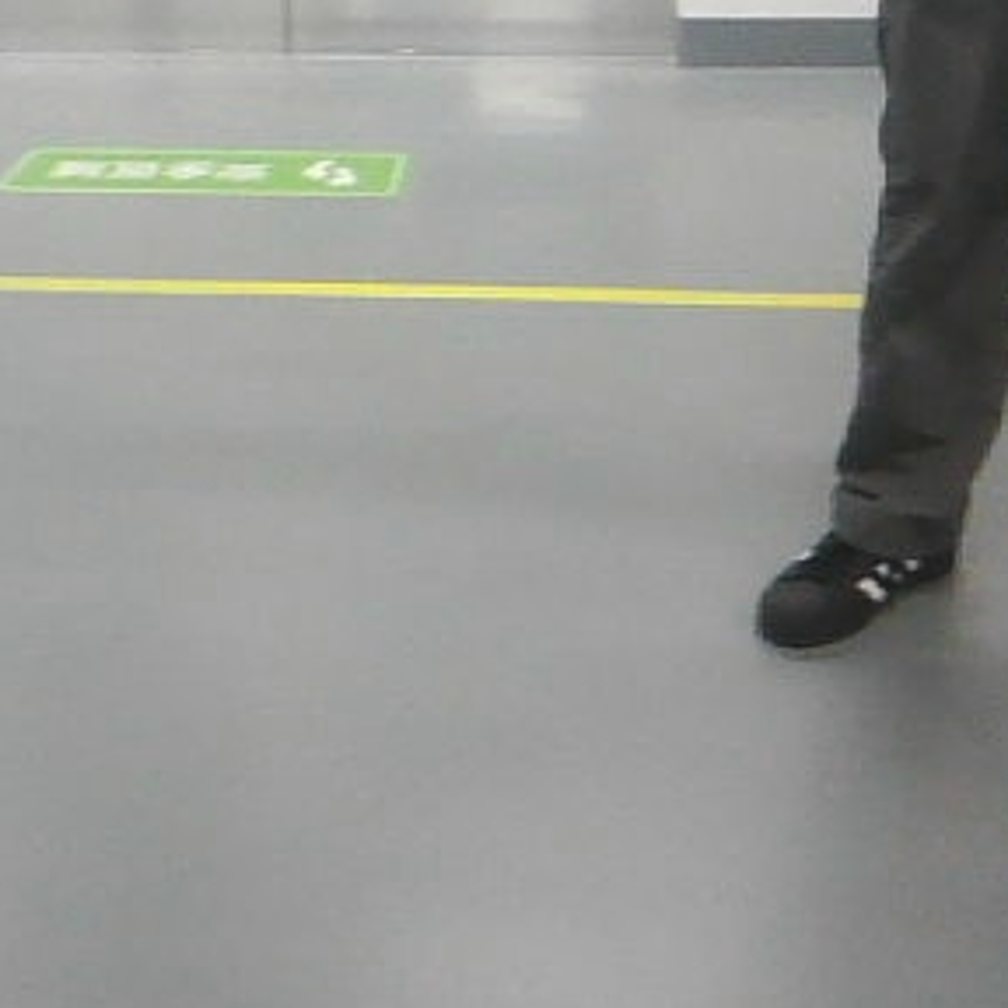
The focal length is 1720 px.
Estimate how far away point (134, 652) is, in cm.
179.0
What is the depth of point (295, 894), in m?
1.437
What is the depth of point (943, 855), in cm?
145.7
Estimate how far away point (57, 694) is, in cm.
170.6
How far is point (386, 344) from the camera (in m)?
2.473
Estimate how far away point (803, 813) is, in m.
1.517
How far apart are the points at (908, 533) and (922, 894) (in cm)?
44.9
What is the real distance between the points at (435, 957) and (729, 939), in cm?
23.8
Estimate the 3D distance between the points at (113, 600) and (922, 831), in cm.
87.1
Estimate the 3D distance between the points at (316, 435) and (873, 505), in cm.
76.4
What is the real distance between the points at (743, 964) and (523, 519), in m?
0.778
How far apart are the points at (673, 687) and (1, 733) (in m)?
0.656
